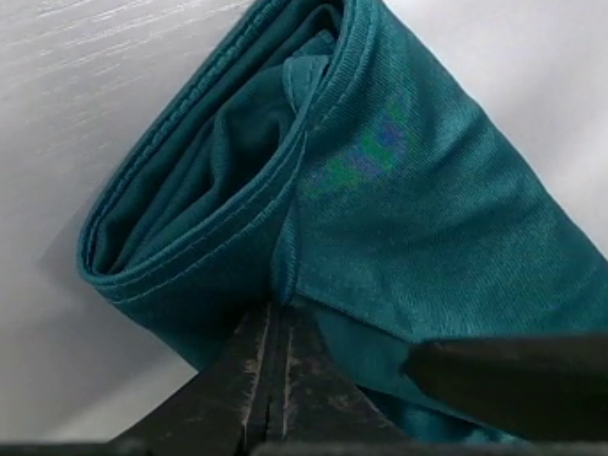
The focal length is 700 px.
From where the picture was taken, the surface at (486, 295) is about 206 millimeters away.
From where the picture was taken, the surface at (366, 268) is about 177 millimeters away.
From where the picture was taken, the surface at (146, 382) is about 156 millimeters away.
From where the picture was taken, the surface at (327, 304) is about 169 millimeters away.
From where the picture was taken, the surface at (552, 400) is about 126 millimeters away.
From where the picture was taken, the surface at (335, 103) is about 156 millimeters away.
The distance from the camera to the surface at (511, 55) is 191 millimeters.
